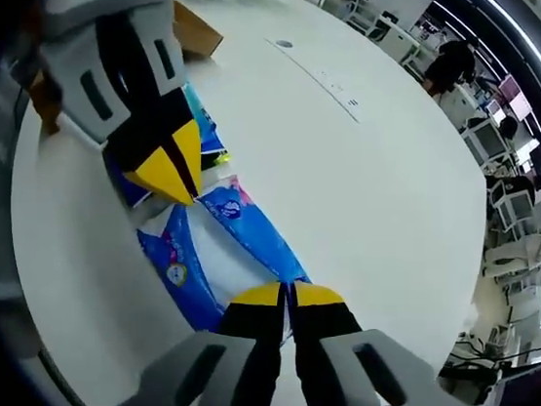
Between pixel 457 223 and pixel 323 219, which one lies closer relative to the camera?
pixel 323 219

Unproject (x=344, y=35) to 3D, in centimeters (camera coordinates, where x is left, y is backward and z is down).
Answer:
(-25.4, -52.2, -60.3)

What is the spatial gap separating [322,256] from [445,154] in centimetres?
48.2

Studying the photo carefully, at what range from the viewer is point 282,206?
21.0 cm

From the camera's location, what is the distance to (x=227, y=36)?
0.32 metres

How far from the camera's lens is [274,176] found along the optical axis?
0.22m

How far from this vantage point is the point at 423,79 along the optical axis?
1734mm

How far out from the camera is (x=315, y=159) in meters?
0.24

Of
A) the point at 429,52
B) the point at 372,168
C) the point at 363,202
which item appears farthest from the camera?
the point at 429,52

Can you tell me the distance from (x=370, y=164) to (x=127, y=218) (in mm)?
313

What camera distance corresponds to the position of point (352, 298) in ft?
0.62

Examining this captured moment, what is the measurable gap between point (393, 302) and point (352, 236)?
0.10 metres

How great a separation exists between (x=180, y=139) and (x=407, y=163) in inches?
14.13

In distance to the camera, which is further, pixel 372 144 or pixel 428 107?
pixel 428 107

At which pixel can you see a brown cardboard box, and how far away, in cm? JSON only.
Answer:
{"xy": [195, 30], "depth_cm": 19.5}

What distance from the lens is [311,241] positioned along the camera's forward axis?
20.4cm

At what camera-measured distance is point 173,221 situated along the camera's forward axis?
0.13 metres

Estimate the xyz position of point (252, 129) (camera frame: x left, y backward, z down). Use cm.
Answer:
(2.2, -23.9, -8.9)
